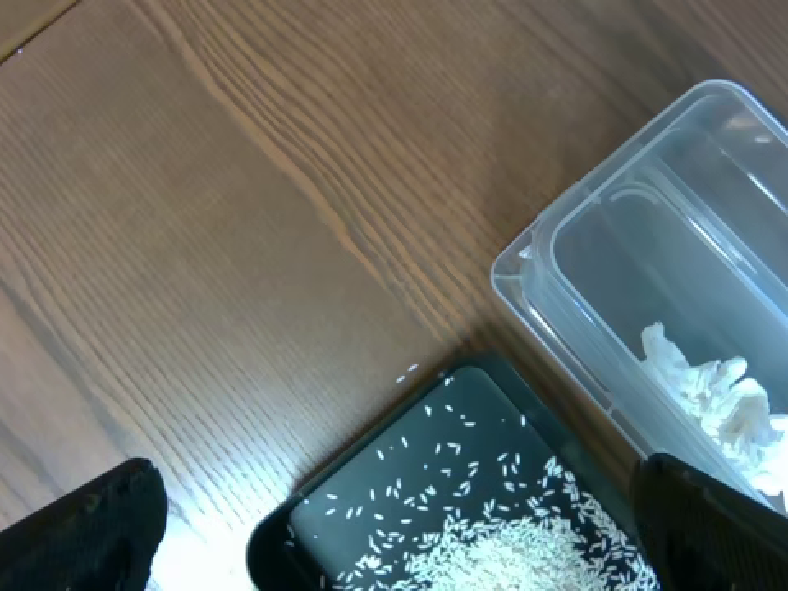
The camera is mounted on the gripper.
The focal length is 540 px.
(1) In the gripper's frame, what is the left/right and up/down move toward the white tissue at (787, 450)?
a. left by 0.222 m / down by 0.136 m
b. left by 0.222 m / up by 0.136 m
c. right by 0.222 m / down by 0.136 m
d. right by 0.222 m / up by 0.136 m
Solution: c
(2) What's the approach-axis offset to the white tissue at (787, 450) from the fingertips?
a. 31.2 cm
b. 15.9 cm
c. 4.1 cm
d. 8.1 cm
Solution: b
